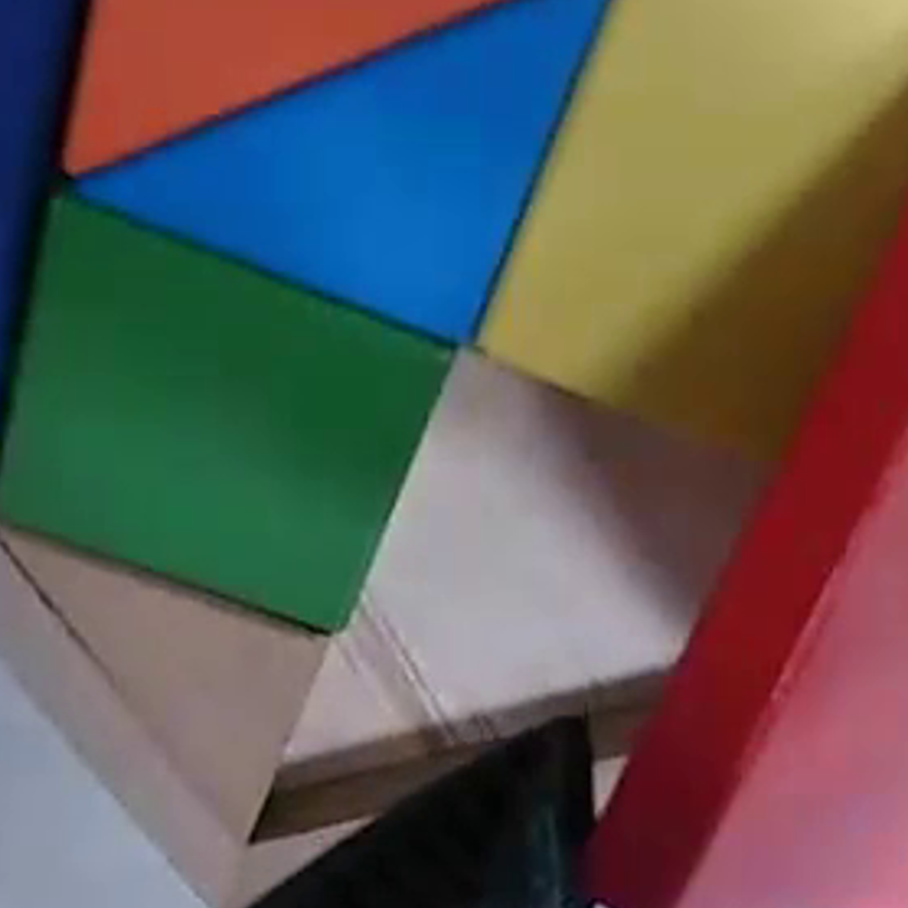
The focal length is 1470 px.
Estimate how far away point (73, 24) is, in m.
0.105
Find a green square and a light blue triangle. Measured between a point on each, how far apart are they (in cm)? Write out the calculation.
Green square: pixel (213, 432), depth ≈ 12.5 cm
Light blue triangle: pixel (370, 187), depth ≈ 11.1 cm
Difference in the image plane ≈ 2.4 cm
Depth difference = 12.5 - 11.1 = 1.4 cm
Total distance = √(difference in the image plane² + depth difference²) = √(2.4² + 1.4²) = 2.8 cm
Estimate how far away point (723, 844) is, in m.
0.105
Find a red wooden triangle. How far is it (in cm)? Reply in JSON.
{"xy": [785, 677], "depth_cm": 10.2}
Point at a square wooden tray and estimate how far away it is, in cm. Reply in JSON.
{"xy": [249, 736], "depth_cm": 15.1}
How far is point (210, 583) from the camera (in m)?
0.136
